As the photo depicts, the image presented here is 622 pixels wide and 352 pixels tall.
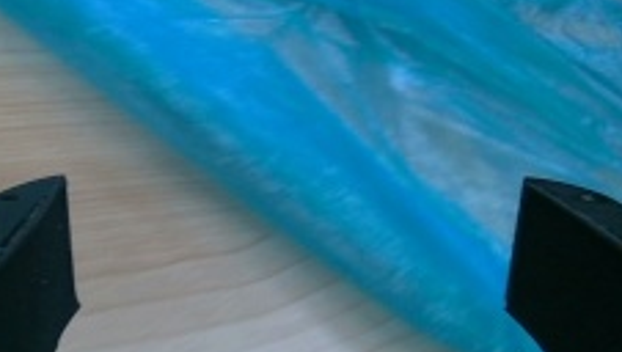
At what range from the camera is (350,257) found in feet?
0.55

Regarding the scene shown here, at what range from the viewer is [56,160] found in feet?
0.53

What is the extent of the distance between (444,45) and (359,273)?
122mm

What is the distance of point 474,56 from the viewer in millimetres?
246

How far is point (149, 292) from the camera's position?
0.14m

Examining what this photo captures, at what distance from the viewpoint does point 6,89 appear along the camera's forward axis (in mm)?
172

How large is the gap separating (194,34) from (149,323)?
113 mm

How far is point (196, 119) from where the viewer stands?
0.18m

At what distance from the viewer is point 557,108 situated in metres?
0.24

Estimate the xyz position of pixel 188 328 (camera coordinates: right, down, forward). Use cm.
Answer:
(-2.9, 3.7, 14.0)

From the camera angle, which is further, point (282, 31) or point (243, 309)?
point (282, 31)

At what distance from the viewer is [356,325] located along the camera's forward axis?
0.509 feet

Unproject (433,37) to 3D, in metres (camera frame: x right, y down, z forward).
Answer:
(0.049, -0.056, 0.250)

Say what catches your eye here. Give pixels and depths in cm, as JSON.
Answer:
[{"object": "bag", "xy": [317, 56], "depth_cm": 22.6}]

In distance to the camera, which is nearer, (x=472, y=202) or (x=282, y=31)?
(x=472, y=202)

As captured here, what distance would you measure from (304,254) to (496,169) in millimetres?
81

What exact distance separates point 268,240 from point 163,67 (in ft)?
0.23

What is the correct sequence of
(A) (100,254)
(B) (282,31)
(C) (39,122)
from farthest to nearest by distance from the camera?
1. (B) (282,31)
2. (C) (39,122)
3. (A) (100,254)
